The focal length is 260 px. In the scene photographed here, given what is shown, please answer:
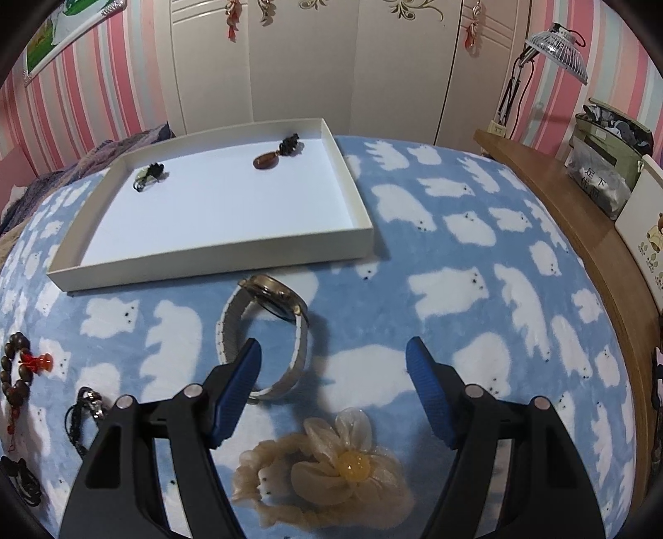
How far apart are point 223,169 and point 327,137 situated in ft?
0.454

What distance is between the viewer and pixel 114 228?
21.5 centimetres

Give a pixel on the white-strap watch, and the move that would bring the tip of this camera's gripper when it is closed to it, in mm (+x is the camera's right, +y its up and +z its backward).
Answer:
(265, 331), offset (-46, -4, -37)

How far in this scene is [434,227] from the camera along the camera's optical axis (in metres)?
0.235

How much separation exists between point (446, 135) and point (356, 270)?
1114mm

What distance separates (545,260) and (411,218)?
17.8 cm

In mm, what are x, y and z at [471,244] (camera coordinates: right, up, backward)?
(138, 28, -225)

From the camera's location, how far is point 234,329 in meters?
0.160

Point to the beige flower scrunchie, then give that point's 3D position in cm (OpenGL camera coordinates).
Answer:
(323, 473), at (-0.4, -9.7, -9.5)

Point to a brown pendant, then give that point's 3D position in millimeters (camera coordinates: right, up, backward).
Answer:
(267, 161), at (-78, 134, -279)

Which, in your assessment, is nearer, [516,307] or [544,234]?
[516,307]

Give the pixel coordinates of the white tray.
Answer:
[216, 265]

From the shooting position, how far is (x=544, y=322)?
0.175 metres

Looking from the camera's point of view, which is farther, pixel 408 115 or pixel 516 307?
pixel 408 115

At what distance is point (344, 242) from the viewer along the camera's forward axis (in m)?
0.187

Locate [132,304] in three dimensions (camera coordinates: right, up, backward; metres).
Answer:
(-0.168, -0.027, -0.165)

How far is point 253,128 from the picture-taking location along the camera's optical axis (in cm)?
30.6

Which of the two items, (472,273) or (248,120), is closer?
(472,273)

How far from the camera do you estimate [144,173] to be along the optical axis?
26.4 centimetres

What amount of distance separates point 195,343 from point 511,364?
0.772 feet

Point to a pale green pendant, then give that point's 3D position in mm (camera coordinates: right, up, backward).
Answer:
(147, 174), at (-246, 130, -256)

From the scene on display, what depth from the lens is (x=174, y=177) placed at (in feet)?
0.894
